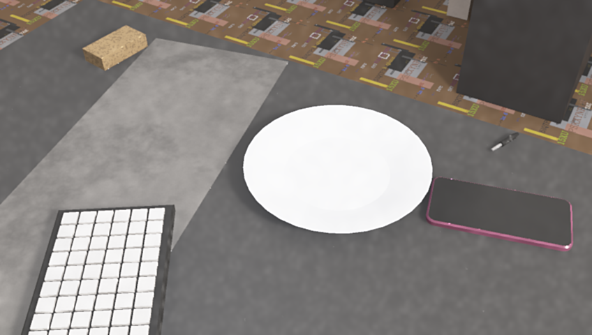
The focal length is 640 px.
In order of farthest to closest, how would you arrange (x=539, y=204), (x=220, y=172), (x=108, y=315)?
(x=220, y=172) → (x=539, y=204) → (x=108, y=315)

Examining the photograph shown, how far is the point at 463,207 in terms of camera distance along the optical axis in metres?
0.71

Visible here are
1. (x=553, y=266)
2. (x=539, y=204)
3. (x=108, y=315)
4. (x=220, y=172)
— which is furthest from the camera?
(x=220, y=172)

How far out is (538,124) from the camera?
76.74 inches

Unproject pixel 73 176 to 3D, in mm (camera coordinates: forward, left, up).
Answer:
(773, 271, -11)

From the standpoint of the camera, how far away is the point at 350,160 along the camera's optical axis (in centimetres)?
78.2

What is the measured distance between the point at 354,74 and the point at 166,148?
143.0 centimetres

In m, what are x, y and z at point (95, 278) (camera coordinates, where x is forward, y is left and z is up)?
(0.642, 0.203, -0.113)

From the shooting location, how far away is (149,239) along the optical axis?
676mm

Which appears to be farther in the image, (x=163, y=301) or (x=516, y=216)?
(x=516, y=216)

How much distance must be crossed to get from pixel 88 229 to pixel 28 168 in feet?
0.52

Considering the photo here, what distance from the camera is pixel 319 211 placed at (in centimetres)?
71.7

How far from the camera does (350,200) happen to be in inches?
28.81

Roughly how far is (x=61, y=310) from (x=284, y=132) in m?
0.34

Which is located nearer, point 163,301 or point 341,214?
point 163,301

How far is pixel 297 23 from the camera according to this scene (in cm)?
241.3

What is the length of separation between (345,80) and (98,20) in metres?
0.44

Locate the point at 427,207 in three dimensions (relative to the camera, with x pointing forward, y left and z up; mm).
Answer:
(718, -149, -45)

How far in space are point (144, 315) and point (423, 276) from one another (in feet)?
0.93

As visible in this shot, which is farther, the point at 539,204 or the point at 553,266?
the point at 539,204

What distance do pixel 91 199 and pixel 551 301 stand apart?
0.52 m

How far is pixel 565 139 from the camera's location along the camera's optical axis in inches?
74.59

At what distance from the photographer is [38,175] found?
30.55 inches
